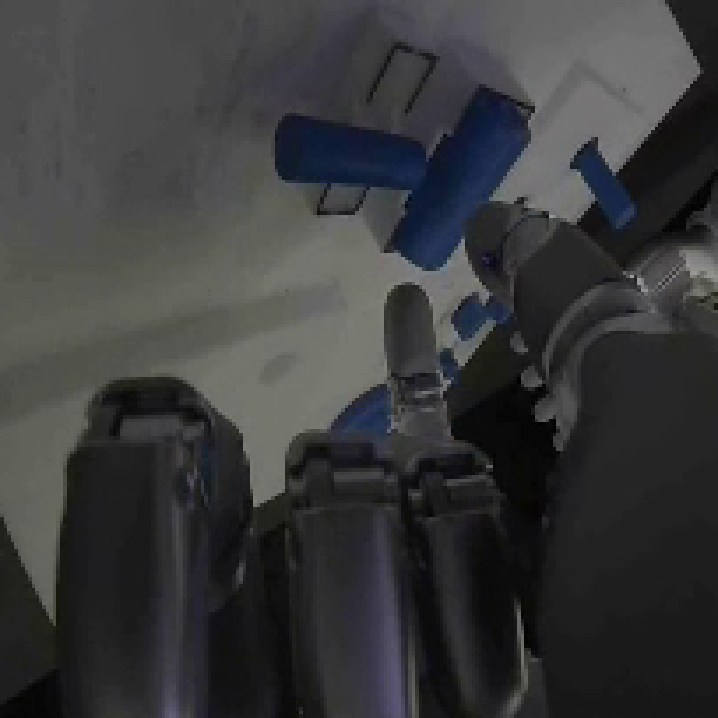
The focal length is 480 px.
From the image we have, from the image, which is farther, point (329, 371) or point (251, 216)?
point (329, 371)

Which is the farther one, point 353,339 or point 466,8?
point 353,339

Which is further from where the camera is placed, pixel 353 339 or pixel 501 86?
pixel 353 339

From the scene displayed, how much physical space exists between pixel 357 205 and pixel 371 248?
47mm

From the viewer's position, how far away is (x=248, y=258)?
0.180m

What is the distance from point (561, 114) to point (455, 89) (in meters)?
0.100

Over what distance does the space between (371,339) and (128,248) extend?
175mm

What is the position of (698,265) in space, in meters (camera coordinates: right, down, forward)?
(0.285, -0.070, 0.331)

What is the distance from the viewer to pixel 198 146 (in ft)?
0.431

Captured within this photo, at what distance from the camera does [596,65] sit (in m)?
0.199

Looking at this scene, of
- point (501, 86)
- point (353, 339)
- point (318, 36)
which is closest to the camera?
point (318, 36)

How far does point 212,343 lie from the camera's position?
0.617 ft

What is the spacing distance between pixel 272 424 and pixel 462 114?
0.180 meters

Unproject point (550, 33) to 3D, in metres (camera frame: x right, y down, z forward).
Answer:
(0.071, -0.110, 0.168)

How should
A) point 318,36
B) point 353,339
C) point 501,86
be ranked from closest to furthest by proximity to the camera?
point 318,36
point 501,86
point 353,339

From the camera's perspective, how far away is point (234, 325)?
19.4cm

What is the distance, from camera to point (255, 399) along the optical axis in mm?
245

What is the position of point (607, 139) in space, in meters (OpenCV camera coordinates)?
(0.152, -0.118, 0.264)

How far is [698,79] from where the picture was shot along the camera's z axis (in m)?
0.273

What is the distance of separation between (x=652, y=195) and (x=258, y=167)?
1.545 feet

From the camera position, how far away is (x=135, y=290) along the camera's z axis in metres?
0.155

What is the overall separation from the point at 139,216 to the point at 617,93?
0.804 ft

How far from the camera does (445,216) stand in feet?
0.572
